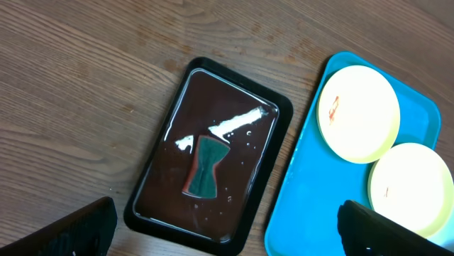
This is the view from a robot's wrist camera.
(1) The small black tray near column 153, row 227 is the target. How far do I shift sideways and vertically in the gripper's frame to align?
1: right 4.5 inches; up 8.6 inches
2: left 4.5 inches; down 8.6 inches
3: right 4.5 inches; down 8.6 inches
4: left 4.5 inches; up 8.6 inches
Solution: 2
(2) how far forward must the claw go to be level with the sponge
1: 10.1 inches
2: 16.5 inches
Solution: 1
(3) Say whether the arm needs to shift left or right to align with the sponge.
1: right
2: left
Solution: 2
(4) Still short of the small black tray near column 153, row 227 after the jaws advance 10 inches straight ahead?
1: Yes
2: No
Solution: 2
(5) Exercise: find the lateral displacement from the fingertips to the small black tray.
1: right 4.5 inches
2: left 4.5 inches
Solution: 2
